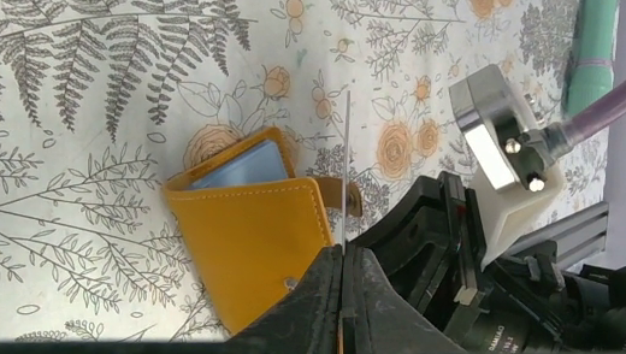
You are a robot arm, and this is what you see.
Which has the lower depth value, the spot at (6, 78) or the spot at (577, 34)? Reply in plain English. That would be the spot at (6, 78).
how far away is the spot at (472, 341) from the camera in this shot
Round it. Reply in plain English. The spot at (472, 341) sits about 23cm away.
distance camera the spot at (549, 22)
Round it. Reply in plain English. About 53cm from the camera.
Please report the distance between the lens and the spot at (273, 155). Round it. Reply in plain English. I'd estimate 29cm.
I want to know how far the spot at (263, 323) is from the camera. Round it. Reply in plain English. Its depth is about 9cm.
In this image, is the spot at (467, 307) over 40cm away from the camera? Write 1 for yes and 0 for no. 0
